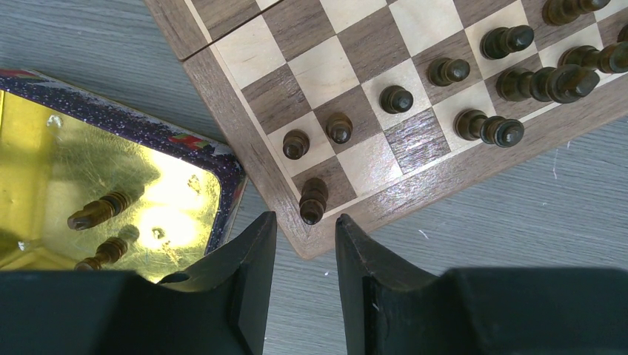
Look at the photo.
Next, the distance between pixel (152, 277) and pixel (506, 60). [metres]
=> About 0.275 m.
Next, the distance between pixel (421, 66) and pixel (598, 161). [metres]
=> About 0.143 m.
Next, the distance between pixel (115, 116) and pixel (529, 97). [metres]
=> About 0.226 m.
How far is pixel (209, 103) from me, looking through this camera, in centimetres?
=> About 18.6 cm.
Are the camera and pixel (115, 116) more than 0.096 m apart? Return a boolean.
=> True
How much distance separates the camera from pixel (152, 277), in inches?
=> About 9.5 in.
